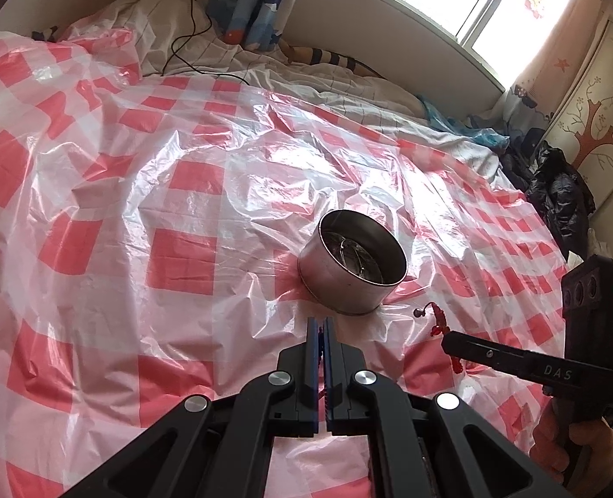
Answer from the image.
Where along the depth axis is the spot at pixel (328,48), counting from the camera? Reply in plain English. The distance from the camera to the spot at pixel (328,48) is 80.9 cm.
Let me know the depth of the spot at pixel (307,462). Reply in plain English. The camera sees the spot at pixel (307,462) at a depth of 14.1 cm.
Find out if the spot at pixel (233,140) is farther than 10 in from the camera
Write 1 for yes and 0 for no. 1
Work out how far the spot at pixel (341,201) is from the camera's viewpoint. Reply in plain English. The camera is separated from the spot at pixel (341,201) by 36.2 cm.
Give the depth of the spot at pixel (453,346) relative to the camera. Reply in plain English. From the viewpoint of this photo, the spot at pixel (453,346) is 17.1 cm away.
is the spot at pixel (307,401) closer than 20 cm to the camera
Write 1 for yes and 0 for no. 1
